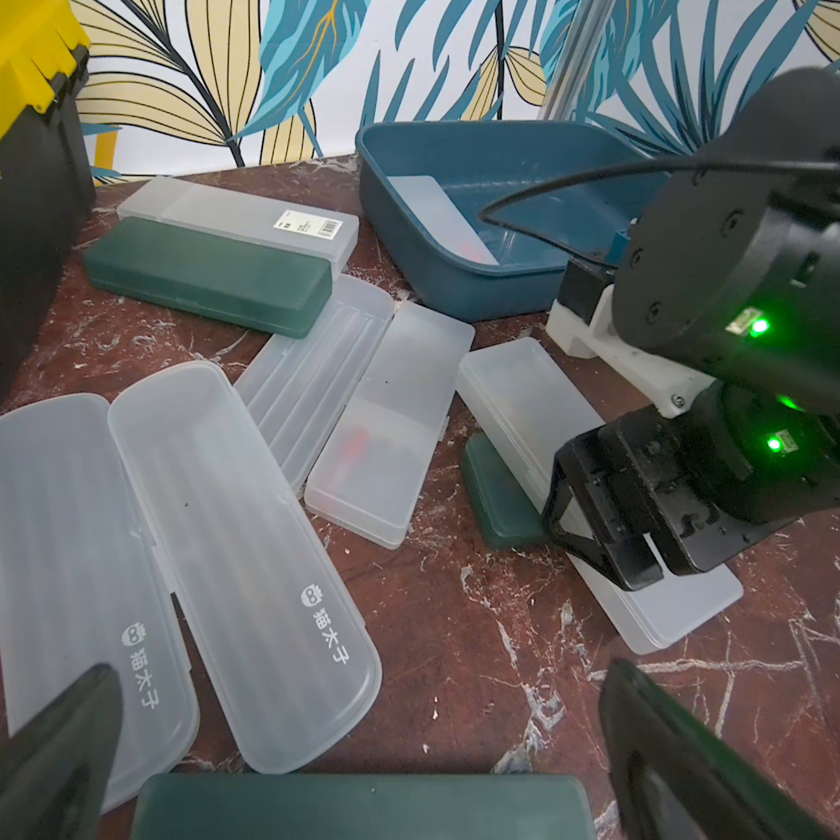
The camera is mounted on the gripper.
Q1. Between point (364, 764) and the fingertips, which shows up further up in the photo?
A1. the fingertips

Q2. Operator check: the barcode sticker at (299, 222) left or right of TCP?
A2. left

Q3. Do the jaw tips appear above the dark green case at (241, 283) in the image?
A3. nope

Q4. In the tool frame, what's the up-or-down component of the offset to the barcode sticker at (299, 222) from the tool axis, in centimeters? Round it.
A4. up by 3 centimetres

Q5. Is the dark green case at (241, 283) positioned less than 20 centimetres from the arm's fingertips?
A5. nope

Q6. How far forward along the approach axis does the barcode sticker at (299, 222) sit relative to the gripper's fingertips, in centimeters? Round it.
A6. 40 centimetres

